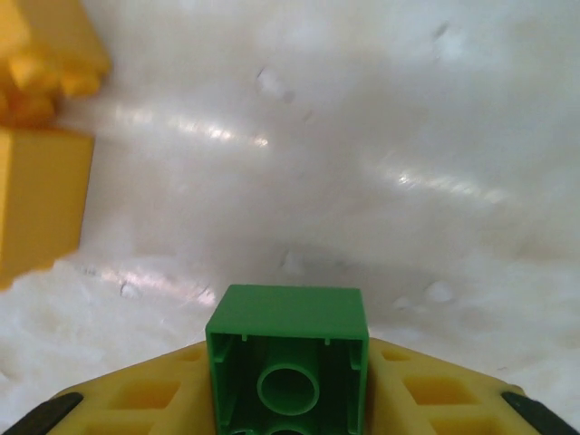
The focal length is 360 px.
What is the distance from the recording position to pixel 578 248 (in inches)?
4.27

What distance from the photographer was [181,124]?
10.8cm

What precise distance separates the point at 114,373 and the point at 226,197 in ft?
0.19

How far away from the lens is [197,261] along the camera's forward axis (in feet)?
0.38

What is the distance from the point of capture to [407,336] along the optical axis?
11.7 cm

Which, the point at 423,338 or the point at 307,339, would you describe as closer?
the point at 307,339

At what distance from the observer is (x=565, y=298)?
11.2cm

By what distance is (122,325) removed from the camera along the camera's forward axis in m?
0.12

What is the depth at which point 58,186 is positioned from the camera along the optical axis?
0.10 meters

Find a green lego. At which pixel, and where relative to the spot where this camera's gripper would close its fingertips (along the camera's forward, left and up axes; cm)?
(288,317), offset (-1.6, 0.1, 1.5)

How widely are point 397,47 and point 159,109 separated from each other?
72 millimetres

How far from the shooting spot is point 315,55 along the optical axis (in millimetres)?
101

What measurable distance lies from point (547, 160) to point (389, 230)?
0.164 feet

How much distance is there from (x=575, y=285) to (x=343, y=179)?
0.265ft

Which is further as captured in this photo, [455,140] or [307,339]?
[455,140]

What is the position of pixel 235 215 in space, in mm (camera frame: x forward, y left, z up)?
(112, 17, 2)

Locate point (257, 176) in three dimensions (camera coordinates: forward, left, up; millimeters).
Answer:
(109, 10, 14)
